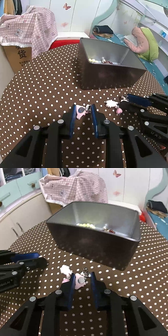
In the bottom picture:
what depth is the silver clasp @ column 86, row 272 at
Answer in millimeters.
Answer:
135 mm.
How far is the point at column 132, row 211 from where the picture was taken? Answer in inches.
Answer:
5.1 in.
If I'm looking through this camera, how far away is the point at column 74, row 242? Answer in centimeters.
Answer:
13.3 cm.
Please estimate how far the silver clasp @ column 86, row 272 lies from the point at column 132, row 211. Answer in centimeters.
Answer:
14.0 cm.
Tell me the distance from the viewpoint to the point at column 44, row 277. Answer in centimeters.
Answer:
13.8 cm.
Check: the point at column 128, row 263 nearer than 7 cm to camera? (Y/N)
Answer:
N.
